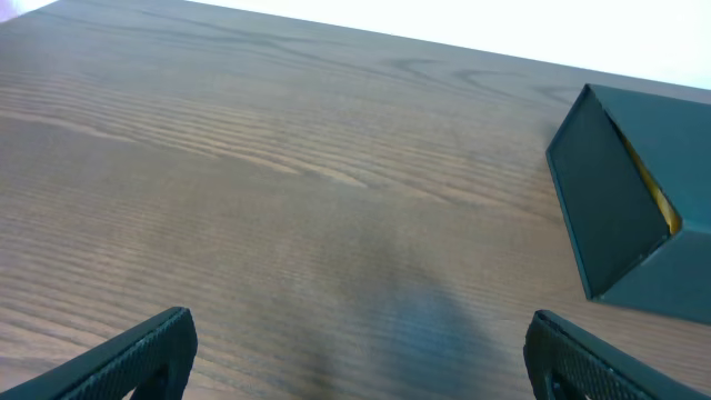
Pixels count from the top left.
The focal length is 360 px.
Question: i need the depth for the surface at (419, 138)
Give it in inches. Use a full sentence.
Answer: The surface at (419, 138) sits 14.9 inches from the camera.

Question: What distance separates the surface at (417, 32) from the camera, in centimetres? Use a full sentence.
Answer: The surface at (417, 32) is at a depth of 55.7 centimetres.

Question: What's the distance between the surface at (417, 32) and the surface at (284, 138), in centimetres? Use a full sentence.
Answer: The straight-line distance between the surface at (417, 32) and the surface at (284, 138) is 32.6 centimetres.

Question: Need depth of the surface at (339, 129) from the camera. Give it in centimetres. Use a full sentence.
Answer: The depth of the surface at (339, 129) is 37.7 centimetres.

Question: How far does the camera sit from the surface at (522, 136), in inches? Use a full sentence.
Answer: The z-distance from the camera to the surface at (522, 136) is 15.8 inches.

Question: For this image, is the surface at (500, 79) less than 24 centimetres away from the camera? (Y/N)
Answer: N

